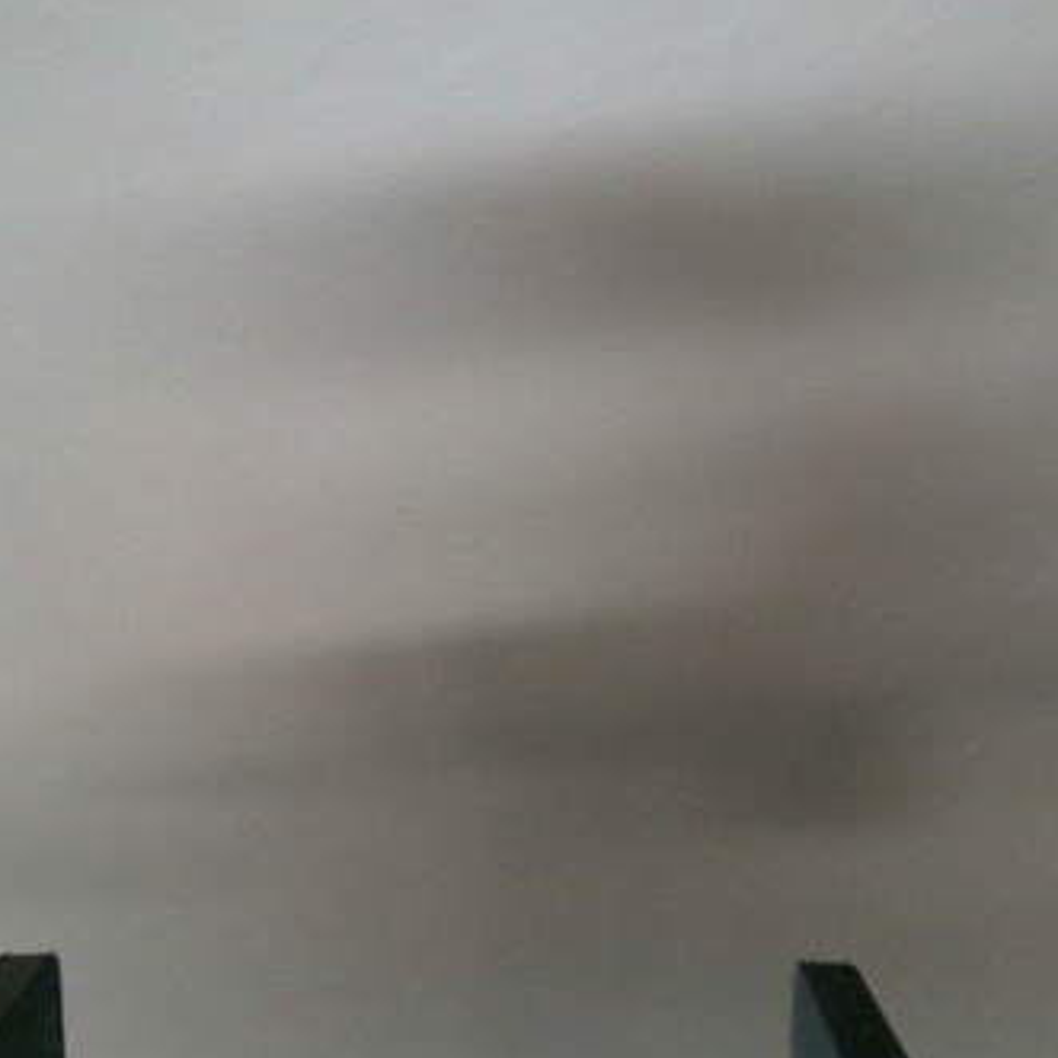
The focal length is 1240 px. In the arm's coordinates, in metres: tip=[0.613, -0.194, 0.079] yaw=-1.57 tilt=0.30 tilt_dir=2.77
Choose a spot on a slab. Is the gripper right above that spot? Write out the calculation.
Slab: pixel (426, 1021)
Where the gripper would land: (501, 687)
Gap right in the image ≈ -0.018 m
Gap up in the image ≈ -0.083 m
Image right, in the arm's axes = (cos(yaw), sin(yaw)) = (cos(-1.57), sin(-1.57)) = (0.001, -1.000)
Image up, in the arm's axes = (-sin(yaw), cos(yaw)) = (1.000, 0.001)
Move = gap right × image right + gap up × image up = -0.018 × (0.001, -1.000) + (-0.083) × (1.000, 0.001) = (-0.083, 0.018) m
Target = tip + move = (0.613, -0.194) + (-0.083, 0.018) = (0.530, -0.176) m
Length of the move = √((-0.083)² + 0.018²) = 0.085 m
Lined up (within 0.02 m)? 0.085 ≥ 0.02, so no
